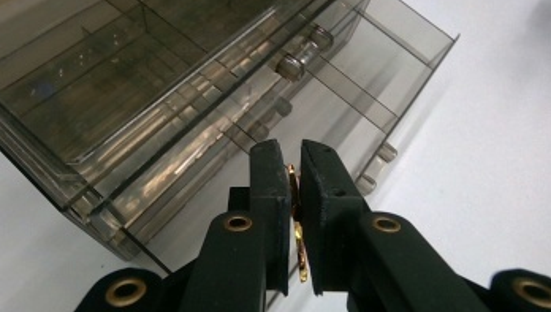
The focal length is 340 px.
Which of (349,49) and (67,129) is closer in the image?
(67,129)

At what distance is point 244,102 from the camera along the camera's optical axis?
0.156 metres

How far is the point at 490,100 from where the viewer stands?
0.298 meters

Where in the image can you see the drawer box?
(163,60)

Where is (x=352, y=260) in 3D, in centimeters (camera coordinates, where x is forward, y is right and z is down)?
(7.9, 1.7, 2.4)

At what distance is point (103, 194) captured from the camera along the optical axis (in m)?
0.103

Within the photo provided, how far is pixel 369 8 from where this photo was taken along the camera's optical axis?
24.3 centimetres

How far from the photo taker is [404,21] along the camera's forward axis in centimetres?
23.6

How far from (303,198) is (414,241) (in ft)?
0.123

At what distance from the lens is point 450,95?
0.292 m

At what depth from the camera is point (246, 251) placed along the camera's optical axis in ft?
0.214

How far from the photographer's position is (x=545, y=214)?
0.854 feet

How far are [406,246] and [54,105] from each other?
0.228 m

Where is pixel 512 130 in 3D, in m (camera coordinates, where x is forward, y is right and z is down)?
(0.288, 0.194, -0.021)

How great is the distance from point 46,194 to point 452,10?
371mm

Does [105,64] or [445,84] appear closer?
[105,64]

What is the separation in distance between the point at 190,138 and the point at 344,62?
195 mm

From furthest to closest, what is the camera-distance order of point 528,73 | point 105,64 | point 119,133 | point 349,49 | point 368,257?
point 528,73
point 349,49
point 105,64
point 119,133
point 368,257
